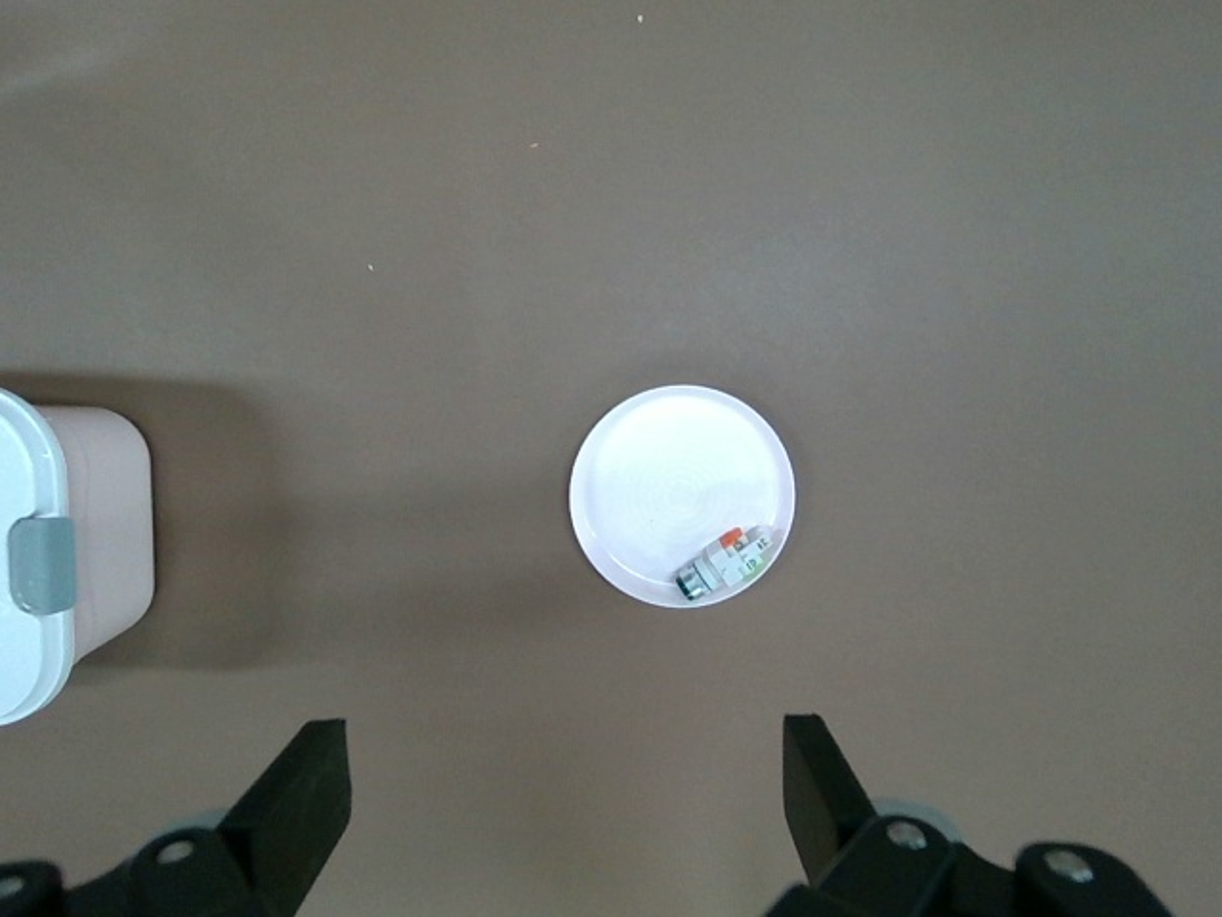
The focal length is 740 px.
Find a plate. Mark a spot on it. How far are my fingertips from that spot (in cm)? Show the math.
Where the fingertips would meet: pixel (566, 730), depth ≈ 16.4 cm
Plate: pixel (680, 467), depth ≈ 61.8 cm
Ahead = object depth - fingertip depth = 61.8 - 16.4 = 45.4 cm
Right of the fingertips ≈ 6.5 cm
Down from the fingertips ≈ -5.5 cm
Straight-line distance = sqrt(ahead^2 + right^2 + down^2) = sqrt(45.4^2 + 6.5^2 + (-5.5)^2) = 46.2 cm
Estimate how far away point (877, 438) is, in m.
0.612
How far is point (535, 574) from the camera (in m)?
0.635
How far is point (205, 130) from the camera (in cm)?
60.3
